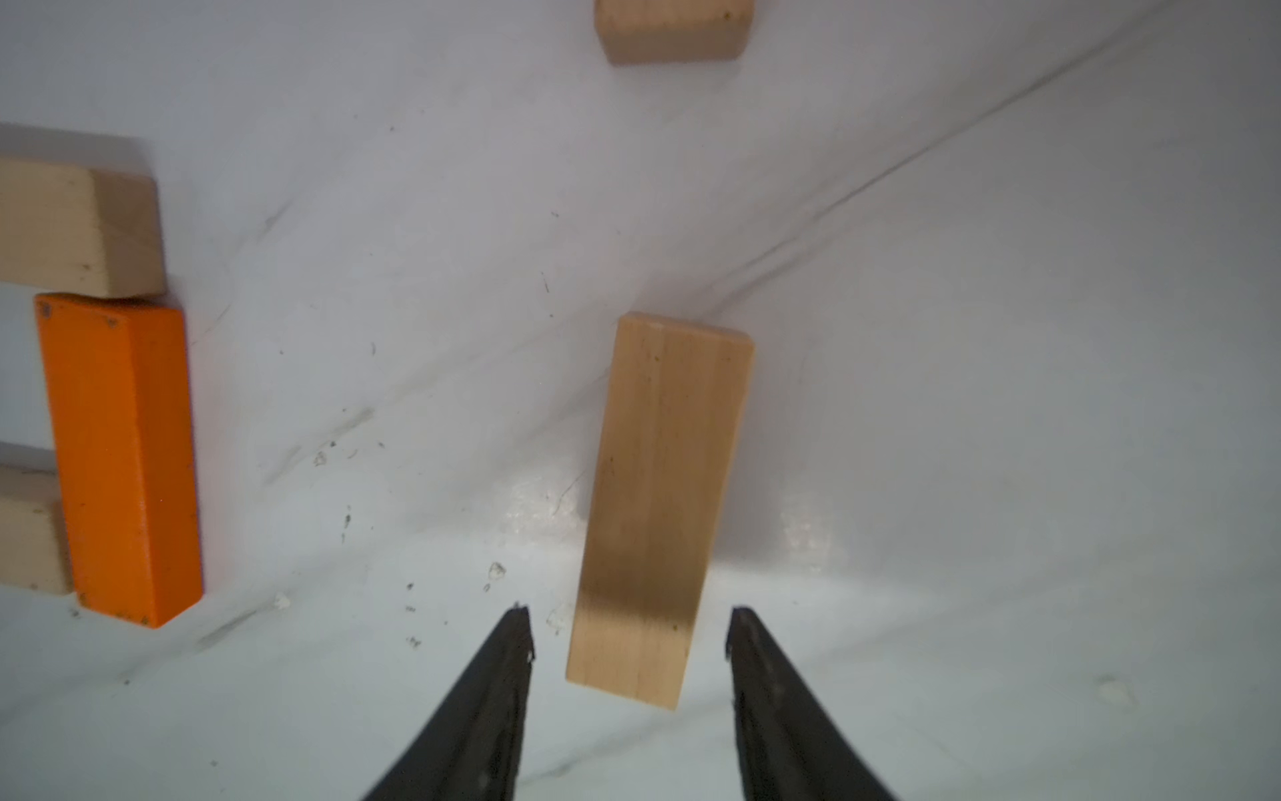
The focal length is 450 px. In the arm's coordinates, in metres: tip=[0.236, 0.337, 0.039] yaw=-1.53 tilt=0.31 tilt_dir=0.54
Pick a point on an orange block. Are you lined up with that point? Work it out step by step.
Orange block: pixel (113, 346)
Spot straight below the gripper: (642, 569)
Gap right in the image ≈ -0.128 m
Gap up in the image ≈ 0.055 m
Image right, in the arm's axes = (cos(yaw), sin(yaw)) = (cos(-1.53), sin(-1.53)) = (0.041, -0.999)
Image up, in the arm's axes = (-sin(yaw), cos(yaw)) = (0.999, 0.041)
Move = gap right × image right + gap up × image up = -0.128 × (0.041, -0.999) + 0.055 × (0.999, 0.041) = (0.050, 0.130) m
New position = tip + move = (0.236, 0.337) + (0.050, 0.130) = (0.286, 0.467) m
Length of the move = √(0.050² + 0.130²) = 0.139 m
Lined up (within 0.02 m)? 0.139 ≥ 0.02, so no
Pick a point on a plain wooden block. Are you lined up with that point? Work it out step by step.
Plain wooden block: pixel (113, 243)
Spot straight below the gripper: (642, 569)
Gap right in the image ≈ -0.125 m
Gap up in the image ≈ 0.077 m
Image right, in the arm's axes = (cos(yaw), sin(yaw)) = (cos(-1.53), sin(-1.53)) = (0.041, -0.999)
Image up, in the arm's axes = (-sin(yaw), cos(yaw)) = (0.999, 0.041)
Move = gap right × image right + gap up × image up = -0.125 × (0.041, -0.999) + 0.077 × (0.999, 0.041) = (0.072, 0.128) m
New position = tip + move = (0.236, 0.337) + (0.072, 0.128) = (0.308, 0.465) m
Length of the move = √(0.072² + 0.128²) = 0.147 m
Lined up (within 0.02 m)? 0.147 ≥ 0.02, so no
